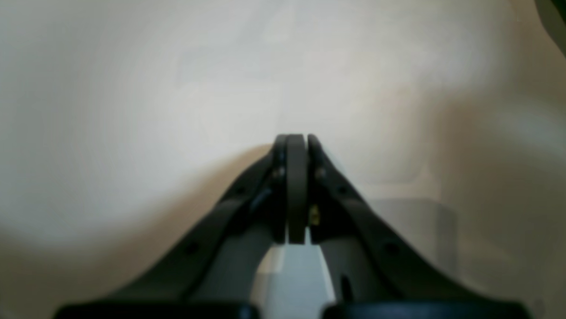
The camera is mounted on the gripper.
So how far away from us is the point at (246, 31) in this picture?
0.137m
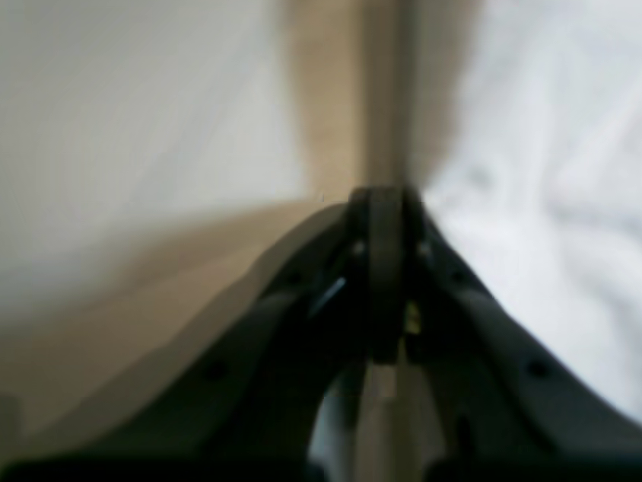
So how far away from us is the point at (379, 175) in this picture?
0.129m
